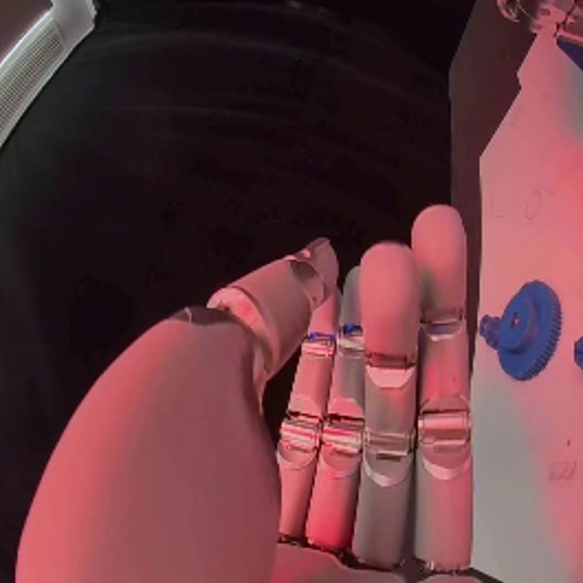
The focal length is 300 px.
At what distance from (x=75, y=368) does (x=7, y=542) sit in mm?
405

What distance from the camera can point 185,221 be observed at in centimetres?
66.4

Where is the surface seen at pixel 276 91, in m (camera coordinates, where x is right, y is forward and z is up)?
(-0.032, 0.844, 0.483)

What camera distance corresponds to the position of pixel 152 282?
1.990 feet

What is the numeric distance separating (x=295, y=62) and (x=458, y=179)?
698 mm

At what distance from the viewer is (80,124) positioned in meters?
0.79

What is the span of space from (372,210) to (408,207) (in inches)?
3.88

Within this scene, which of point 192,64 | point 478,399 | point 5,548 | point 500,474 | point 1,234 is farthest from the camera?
point 192,64

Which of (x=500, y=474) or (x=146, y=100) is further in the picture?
(x=146, y=100)

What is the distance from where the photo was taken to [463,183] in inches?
16.44

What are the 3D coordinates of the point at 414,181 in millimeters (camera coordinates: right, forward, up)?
(328, 764, 242)

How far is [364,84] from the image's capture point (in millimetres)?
891

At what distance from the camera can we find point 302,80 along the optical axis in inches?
34.35

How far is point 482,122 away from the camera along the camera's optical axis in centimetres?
38.4

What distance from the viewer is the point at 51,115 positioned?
81.1cm

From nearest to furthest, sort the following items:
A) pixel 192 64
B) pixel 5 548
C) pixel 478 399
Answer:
1. pixel 478 399
2. pixel 5 548
3. pixel 192 64

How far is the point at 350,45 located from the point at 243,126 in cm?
53.5

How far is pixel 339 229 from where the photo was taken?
684 mm

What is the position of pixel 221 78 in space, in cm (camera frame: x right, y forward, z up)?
(-19.9, 85.9, 54.7)

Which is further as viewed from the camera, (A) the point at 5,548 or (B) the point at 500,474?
(A) the point at 5,548

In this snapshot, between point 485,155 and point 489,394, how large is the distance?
0.27m

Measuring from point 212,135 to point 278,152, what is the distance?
183 millimetres

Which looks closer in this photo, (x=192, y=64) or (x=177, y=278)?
(x=177, y=278)
